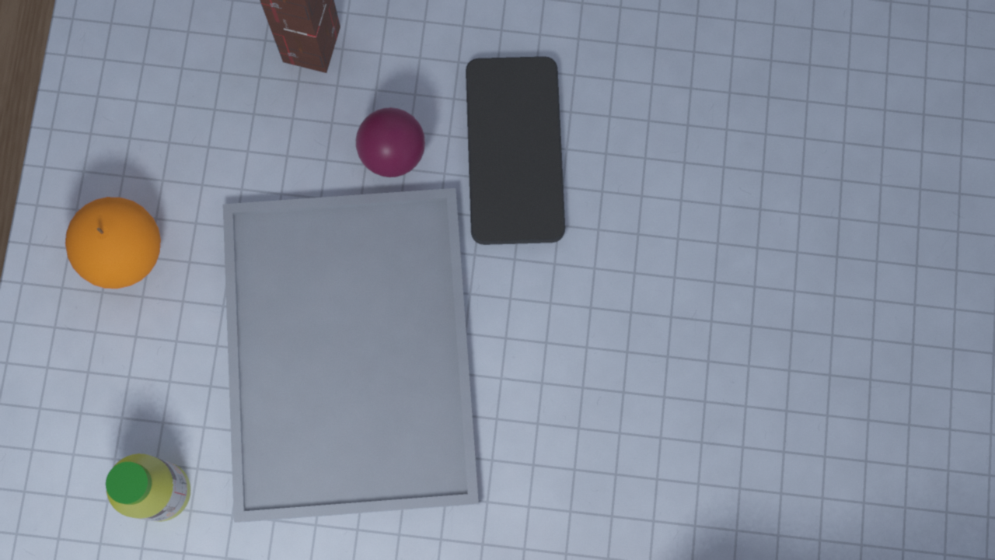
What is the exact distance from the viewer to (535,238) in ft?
3.634

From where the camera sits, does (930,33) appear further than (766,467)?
Yes

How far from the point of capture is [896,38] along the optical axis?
115.9 centimetres

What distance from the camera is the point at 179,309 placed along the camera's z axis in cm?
109.8

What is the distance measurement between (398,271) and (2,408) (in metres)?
0.334

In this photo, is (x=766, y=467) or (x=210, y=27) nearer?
(x=766, y=467)

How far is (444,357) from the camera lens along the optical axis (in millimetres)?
1091

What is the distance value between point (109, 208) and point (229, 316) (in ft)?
0.417

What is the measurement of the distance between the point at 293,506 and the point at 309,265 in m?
0.195

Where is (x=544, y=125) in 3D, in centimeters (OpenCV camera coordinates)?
(3.9, -12.9, 112.8)

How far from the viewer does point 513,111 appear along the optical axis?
3.708 ft

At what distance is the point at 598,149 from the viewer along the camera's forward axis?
44.61 inches

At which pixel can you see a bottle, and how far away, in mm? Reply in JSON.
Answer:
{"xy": [148, 488], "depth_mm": 964}

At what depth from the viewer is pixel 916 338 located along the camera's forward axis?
110.4 cm

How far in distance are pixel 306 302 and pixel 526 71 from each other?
26.7 centimetres

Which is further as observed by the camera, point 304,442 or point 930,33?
point 930,33

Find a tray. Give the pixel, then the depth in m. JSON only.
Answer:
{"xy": [347, 355], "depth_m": 1.090}

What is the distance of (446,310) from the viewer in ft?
3.605

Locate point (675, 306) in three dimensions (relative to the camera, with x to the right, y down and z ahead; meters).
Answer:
(0.146, 0.021, 1.106)
